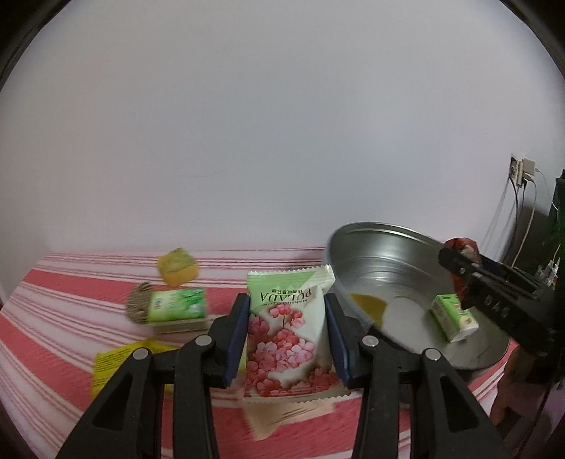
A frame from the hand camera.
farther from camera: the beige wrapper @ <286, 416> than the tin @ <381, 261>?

No

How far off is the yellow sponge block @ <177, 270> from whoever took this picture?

10.7 inches

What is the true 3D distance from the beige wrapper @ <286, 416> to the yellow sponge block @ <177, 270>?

9.0 inches

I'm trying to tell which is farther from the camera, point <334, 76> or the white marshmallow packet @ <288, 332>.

Point <334, 76>

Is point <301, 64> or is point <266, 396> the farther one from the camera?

Point <301, 64>

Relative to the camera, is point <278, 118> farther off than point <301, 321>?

Yes

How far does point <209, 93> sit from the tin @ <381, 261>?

13.4 inches

